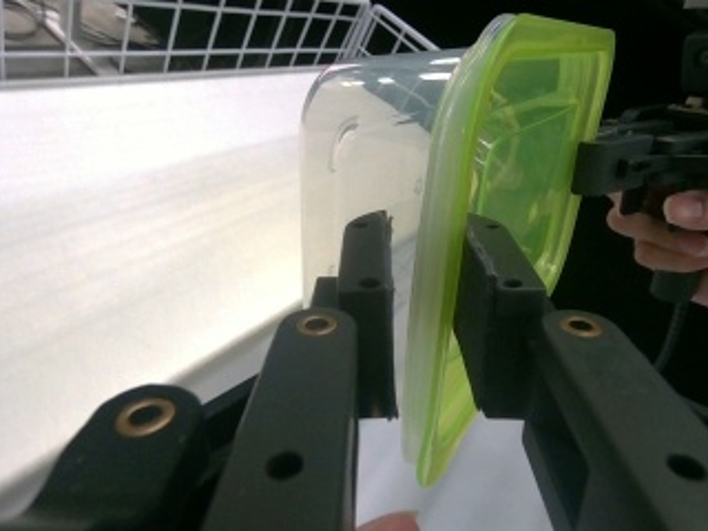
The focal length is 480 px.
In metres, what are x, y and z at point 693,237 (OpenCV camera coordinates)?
(0.180, -0.015, 0.241)

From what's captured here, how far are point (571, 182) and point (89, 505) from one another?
20.7cm

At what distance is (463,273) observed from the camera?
98 millimetres

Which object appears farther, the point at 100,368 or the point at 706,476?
the point at 100,368

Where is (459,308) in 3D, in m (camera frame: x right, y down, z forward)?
(0.022, 0.009, 0.099)

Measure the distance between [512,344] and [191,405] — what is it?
5.3 centimetres

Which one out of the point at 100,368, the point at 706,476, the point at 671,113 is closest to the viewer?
the point at 706,476

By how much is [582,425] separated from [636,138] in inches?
7.49

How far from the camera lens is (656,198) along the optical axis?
246 millimetres

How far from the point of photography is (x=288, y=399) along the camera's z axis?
0.061 meters

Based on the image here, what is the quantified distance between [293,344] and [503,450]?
17.19 inches

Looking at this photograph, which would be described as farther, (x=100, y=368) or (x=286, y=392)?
(x=100, y=368)

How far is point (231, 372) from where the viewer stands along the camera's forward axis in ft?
1.173

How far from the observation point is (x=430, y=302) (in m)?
0.102

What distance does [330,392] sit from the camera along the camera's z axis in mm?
62

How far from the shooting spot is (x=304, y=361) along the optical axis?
69mm

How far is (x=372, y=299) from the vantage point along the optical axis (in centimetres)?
8.3
